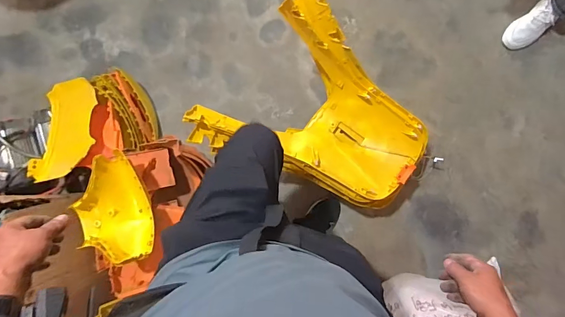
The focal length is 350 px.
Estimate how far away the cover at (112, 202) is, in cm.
96.8
